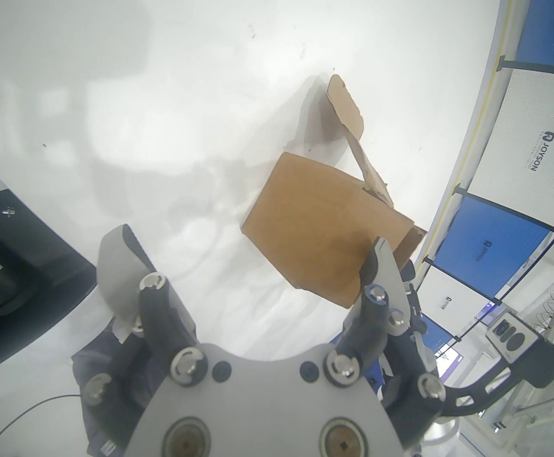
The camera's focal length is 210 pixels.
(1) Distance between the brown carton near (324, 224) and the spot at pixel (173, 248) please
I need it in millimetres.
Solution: About 120 mm.
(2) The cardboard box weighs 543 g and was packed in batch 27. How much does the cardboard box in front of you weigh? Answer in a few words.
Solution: 543 g
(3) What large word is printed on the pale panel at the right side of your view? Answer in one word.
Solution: JOYSON
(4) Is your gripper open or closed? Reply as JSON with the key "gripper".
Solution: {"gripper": "open"}
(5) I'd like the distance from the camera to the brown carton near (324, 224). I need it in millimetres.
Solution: About 146 mm.
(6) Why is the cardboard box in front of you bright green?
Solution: It isn't green; it's brown.
